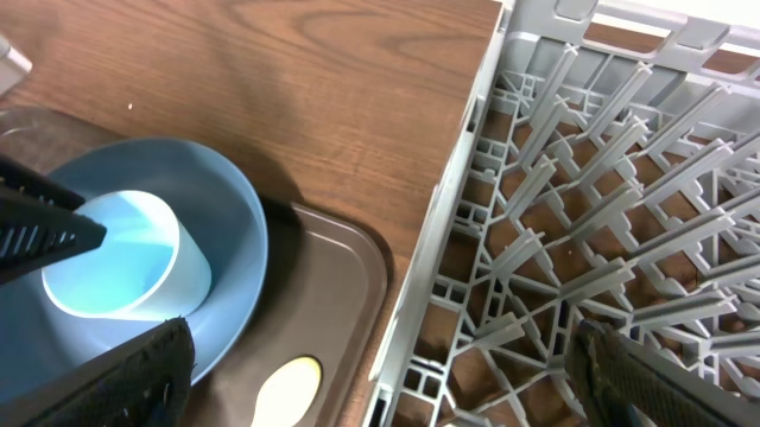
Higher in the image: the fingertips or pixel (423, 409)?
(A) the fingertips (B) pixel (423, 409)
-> A
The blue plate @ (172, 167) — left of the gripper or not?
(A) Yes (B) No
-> A
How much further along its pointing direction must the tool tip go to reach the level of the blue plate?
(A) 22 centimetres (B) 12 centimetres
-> A
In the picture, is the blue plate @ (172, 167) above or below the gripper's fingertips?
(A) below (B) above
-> B
